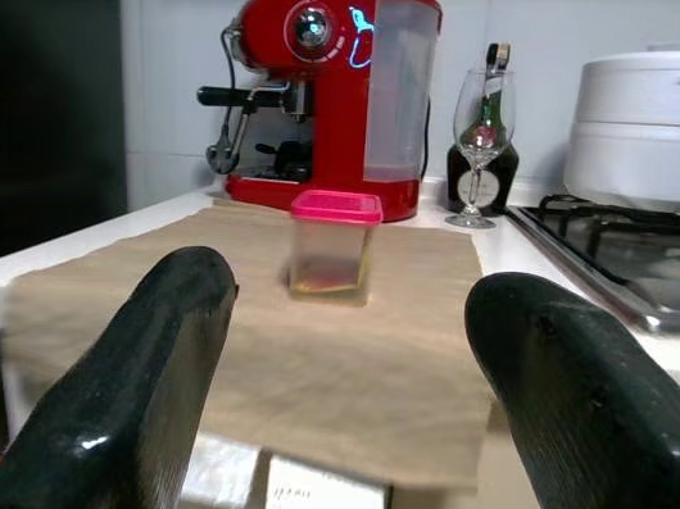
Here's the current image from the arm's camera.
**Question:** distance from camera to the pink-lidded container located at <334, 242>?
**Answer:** 36.2 centimetres

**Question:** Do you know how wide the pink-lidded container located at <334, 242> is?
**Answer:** 5.4 centimetres

